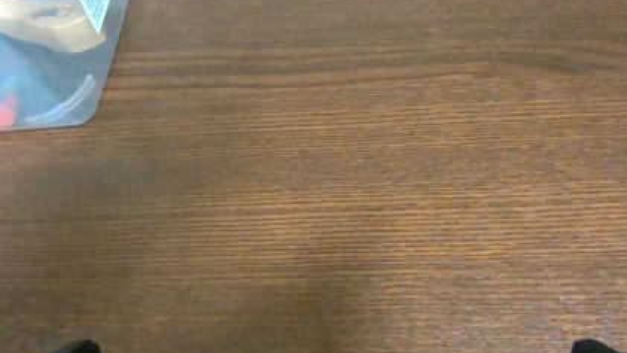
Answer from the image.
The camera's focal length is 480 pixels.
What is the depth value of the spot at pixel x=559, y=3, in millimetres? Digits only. 263
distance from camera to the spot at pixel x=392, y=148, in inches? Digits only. 8.8
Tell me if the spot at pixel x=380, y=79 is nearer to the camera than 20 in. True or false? true
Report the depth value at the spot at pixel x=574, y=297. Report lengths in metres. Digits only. 0.179
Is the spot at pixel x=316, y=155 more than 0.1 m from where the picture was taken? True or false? true
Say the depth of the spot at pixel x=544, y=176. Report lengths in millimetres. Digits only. 208
